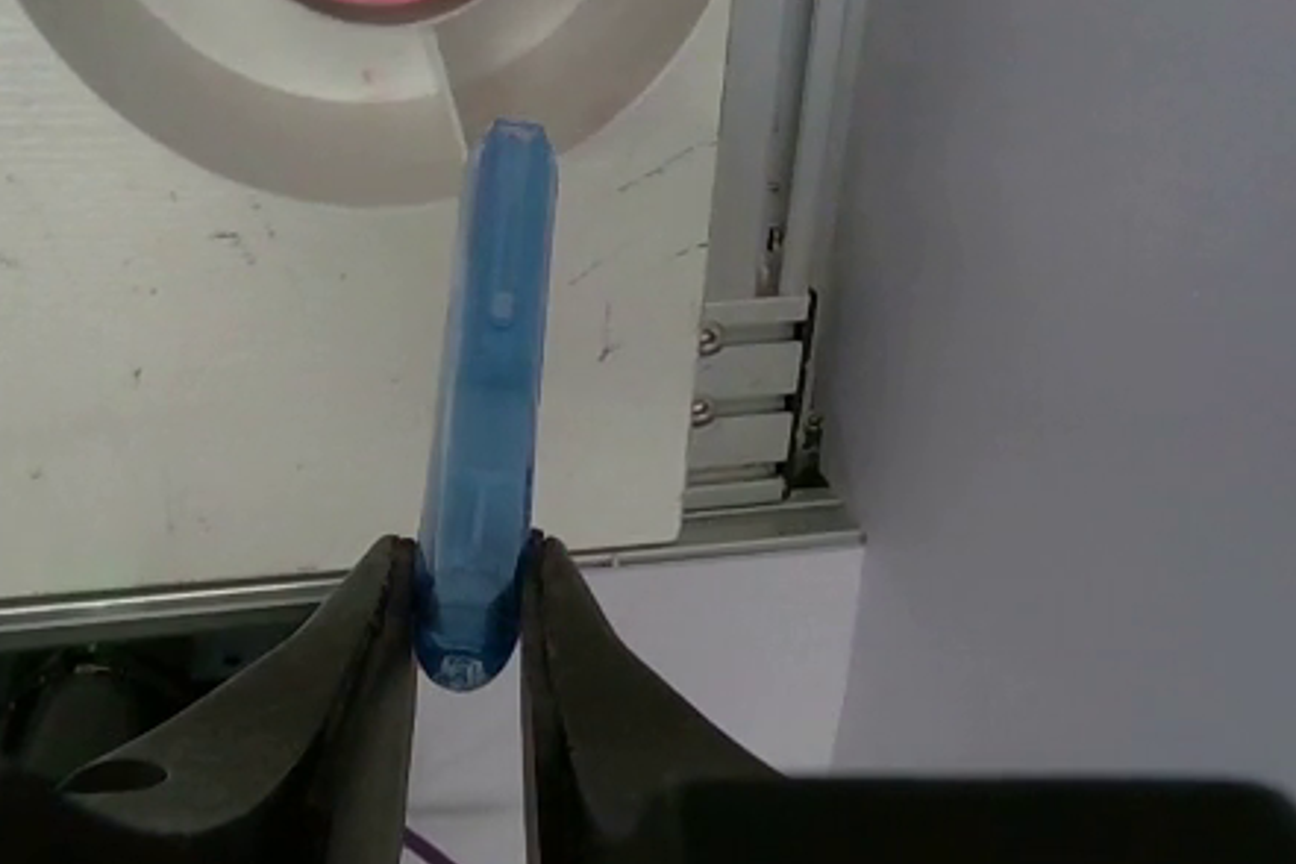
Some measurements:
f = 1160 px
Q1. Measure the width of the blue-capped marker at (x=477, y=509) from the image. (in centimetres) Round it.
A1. 1 cm

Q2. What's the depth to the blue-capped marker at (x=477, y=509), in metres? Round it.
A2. 0.13 m

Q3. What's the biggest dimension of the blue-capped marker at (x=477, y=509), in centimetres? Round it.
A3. 7 cm

